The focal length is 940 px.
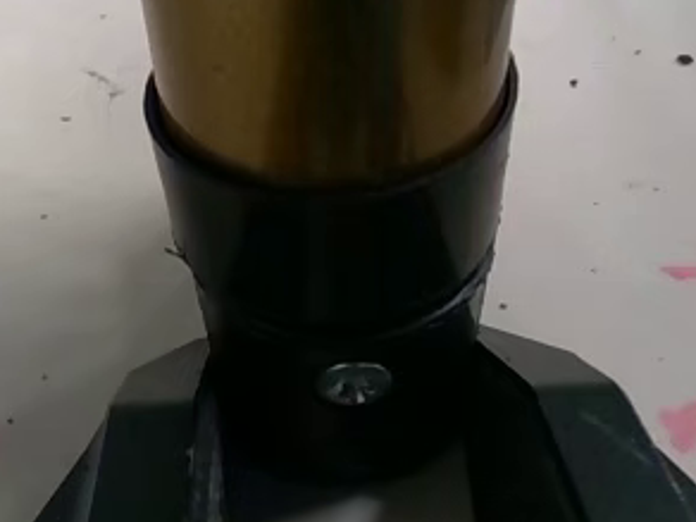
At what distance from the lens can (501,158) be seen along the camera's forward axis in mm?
74

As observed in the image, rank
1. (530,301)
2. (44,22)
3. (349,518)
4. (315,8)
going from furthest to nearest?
1. (44,22)
2. (530,301)
3. (349,518)
4. (315,8)

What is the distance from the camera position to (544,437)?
0.243ft

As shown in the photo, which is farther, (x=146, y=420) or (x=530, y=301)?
(x=530, y=301)

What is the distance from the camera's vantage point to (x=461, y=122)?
0.068 meters

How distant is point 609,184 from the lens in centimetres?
13.1

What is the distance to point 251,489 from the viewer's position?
0.097 m

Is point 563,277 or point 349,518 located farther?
point 563,277

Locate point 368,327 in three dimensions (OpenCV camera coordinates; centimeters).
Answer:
(0.1, 0.5, 7.5)

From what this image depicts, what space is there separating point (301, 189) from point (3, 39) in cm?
9.8

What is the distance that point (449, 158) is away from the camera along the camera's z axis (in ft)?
0.225

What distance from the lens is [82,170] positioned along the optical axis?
12.6 centimetres

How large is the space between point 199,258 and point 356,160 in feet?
0.061

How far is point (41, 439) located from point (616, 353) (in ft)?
0.216

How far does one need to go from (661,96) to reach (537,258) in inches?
1.54

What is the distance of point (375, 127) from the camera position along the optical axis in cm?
6.4

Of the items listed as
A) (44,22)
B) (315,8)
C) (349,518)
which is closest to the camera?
(315,8)

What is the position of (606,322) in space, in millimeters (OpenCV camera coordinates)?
(30, 7, 115)

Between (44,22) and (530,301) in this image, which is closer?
(530,301)

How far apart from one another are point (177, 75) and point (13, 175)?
69 millimetres

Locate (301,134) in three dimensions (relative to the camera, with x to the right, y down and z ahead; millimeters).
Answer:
(-3, -9, 64)

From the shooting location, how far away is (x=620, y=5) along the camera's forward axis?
0.157 metres

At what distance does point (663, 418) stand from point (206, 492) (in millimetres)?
56
